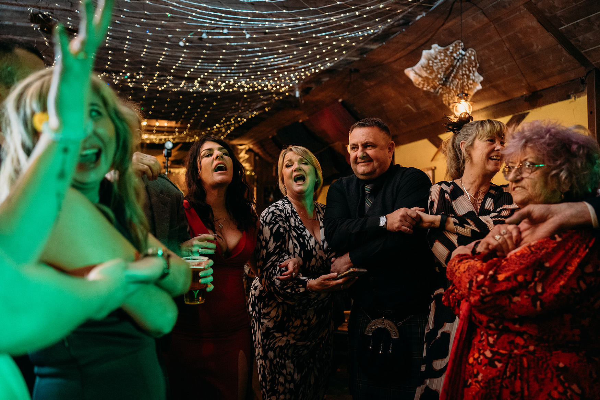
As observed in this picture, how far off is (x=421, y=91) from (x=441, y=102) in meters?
0.31

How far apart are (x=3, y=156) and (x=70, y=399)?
0.47 m

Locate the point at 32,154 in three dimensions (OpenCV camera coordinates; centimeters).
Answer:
(-44, -8, 68)

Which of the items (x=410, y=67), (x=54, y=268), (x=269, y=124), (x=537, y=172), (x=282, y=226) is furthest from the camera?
(x=269, y=124)

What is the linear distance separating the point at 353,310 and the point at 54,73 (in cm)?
176

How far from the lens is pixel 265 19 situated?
365 centimetres

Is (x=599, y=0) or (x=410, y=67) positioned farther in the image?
(x=410, y=67)

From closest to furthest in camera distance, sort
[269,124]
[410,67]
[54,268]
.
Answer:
[54,268] → [410,67] → [269,124]

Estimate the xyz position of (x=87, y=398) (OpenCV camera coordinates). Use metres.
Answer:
(-0.41, 0.38, 0.79)

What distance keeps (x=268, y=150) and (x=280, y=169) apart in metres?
7.77

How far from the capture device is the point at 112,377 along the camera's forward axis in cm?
82

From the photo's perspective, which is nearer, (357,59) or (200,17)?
(200,17)

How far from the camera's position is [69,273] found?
73cm

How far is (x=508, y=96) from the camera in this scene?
477 centimetres

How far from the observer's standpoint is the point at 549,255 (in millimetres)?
1243

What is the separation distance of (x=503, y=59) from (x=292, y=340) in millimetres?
3812

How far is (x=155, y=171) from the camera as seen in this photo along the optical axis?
5.29ft

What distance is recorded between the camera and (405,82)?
5.66 metres

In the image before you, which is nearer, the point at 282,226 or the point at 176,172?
the point at 282,226

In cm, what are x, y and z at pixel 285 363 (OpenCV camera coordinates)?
(-8, 89, 226)

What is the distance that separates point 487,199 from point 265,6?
2646 millimetres

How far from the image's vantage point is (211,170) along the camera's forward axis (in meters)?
2.16

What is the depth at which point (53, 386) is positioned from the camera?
790mm
